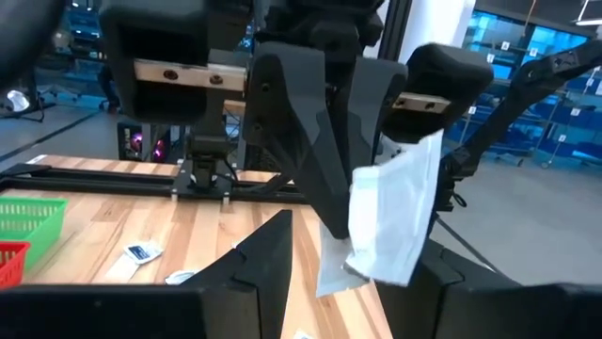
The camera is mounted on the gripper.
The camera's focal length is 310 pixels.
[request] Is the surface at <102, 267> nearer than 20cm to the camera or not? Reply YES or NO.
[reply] NO
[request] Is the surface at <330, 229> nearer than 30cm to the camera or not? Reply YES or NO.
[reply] YES
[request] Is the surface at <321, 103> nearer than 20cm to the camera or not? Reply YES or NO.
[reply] YES
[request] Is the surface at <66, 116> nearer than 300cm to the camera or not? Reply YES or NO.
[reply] NO
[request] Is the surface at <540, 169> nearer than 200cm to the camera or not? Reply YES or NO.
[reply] NO
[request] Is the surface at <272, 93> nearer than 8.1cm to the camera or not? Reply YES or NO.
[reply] NO
